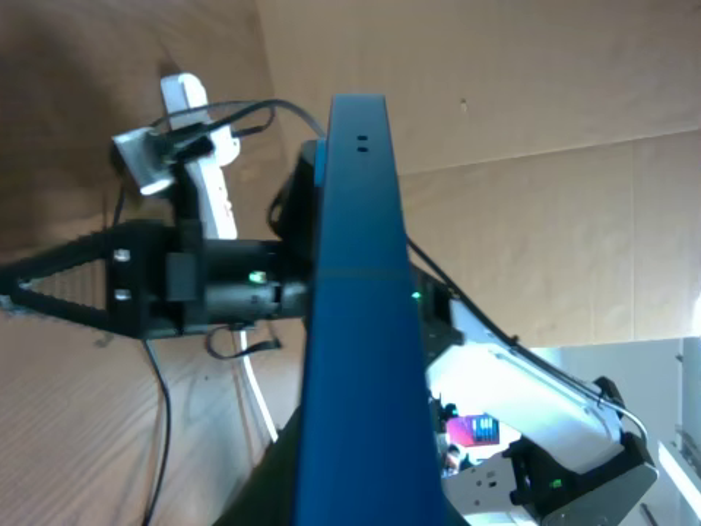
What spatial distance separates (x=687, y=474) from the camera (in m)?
3.270

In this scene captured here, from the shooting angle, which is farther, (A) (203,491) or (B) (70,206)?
(A) (203,491)

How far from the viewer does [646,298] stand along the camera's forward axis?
37.24 inches

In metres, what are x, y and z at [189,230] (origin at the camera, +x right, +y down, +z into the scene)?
(-0.091, -0.019, 0.268)

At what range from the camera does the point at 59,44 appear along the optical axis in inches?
15.34

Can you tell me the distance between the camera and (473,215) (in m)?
0.955

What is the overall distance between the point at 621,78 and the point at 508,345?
28.17 inches

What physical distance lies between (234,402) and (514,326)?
63.9 cm

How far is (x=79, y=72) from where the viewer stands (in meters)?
0.409

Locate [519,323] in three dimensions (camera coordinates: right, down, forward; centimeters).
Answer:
(35.9, 12.9, 100.8)

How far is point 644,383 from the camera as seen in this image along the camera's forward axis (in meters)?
3.564

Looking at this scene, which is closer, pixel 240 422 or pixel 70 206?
pixel 70 206

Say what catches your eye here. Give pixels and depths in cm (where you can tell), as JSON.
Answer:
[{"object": "cardboard wall", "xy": [539, 88], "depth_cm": 86.0}, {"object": "blue slab", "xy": [355, 292]}]

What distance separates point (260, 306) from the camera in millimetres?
301

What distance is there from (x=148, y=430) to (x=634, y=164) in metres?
0.901

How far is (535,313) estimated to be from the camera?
0.994m

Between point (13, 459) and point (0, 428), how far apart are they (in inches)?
0.92

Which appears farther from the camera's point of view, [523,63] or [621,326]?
[621,326]
